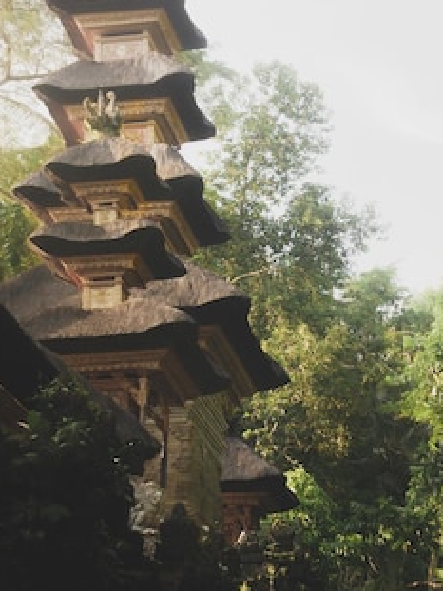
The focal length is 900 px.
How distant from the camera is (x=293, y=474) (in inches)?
801

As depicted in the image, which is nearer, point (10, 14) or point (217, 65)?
point (10, 14)

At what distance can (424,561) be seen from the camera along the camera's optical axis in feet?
66.9

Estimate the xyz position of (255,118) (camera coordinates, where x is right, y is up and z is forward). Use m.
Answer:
(0.98, 5.10, 25.54)

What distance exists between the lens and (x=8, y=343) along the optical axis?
5402 millimetres

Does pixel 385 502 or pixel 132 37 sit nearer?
pixel 132 37

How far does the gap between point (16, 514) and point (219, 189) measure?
21.0m

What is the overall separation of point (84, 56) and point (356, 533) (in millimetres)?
12108

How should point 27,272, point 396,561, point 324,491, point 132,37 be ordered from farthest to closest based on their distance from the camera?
1. point 324,491
2. point 396,561
3. point 132,37
4. point 27,272

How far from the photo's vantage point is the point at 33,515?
13.3 ft

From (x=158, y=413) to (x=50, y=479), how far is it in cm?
564

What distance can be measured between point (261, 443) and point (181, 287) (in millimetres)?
10756

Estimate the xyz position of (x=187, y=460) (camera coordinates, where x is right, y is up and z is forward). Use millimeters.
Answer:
(-368, -1837, 10395)

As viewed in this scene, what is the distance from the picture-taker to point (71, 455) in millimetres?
4366

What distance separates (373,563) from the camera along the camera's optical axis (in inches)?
744

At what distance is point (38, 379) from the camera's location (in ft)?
18.7

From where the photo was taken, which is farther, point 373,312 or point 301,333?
point 373,312

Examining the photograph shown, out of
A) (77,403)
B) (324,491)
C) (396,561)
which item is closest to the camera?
(77,403)

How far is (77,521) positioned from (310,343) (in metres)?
17.2

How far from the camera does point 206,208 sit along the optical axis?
12.3 metres

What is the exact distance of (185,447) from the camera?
34.2 feet

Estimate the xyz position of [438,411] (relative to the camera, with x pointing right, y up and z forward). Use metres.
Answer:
(2.36, -1.26, 9.78)

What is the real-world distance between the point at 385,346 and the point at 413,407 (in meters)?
13.9
